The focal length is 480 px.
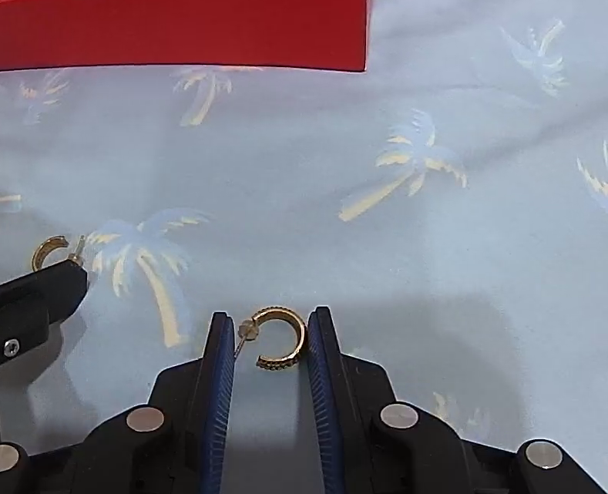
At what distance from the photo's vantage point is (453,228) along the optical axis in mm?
146

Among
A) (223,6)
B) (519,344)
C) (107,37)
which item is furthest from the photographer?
(107,37)

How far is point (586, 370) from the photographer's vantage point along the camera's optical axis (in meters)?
0.118

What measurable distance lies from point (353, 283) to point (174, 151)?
0.086 m

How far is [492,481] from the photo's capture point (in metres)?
0.072

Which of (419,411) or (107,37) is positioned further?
(107,37)

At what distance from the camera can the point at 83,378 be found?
0.124 m

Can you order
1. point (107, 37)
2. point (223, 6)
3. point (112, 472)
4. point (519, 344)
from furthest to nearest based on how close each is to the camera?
point (107, 37) → point (223, 6) → point (519, 344) → point (112, 472)

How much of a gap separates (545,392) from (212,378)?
8.9 centimetres

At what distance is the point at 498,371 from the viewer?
121 mm

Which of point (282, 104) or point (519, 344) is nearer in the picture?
point (519, 344)

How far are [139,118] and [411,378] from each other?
147mm

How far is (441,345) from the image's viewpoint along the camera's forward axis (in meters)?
0.126

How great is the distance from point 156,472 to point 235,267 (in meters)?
0.080

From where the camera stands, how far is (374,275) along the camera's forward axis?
0.140 meters

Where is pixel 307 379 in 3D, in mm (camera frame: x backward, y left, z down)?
(-123, -1, 35)

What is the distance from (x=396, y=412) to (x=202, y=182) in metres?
0.111

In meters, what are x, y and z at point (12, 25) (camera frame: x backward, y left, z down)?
(-0.190, 0.147, -0.110)

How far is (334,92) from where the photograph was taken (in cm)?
18.8

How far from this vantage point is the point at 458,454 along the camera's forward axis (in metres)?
0.072

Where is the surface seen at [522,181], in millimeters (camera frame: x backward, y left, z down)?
(-154, -77, -22)

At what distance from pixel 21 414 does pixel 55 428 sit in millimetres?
13

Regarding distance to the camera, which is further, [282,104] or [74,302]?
[282,104]
